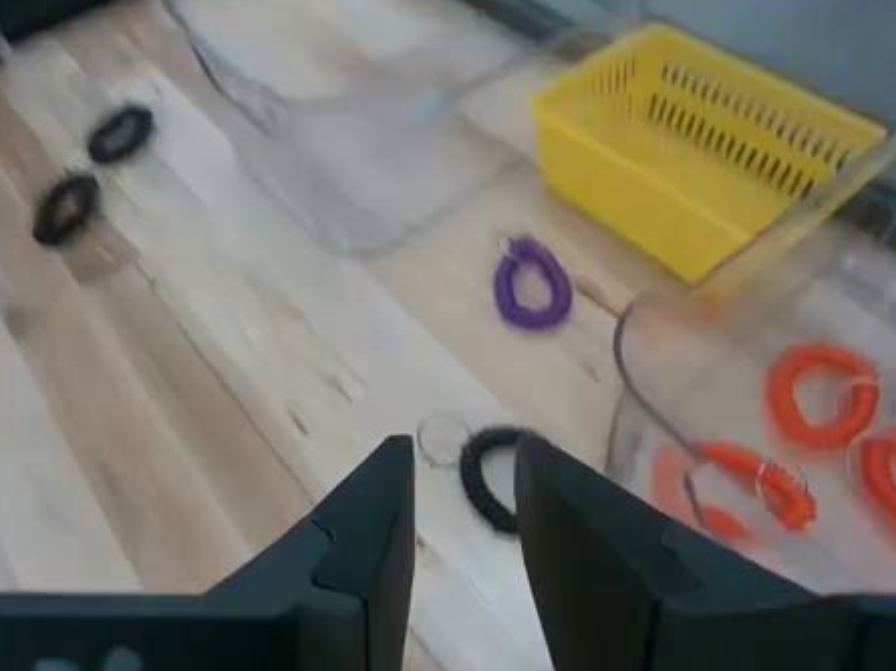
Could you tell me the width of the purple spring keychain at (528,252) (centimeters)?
~3.9 cm
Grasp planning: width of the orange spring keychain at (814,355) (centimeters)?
~4.7 cm
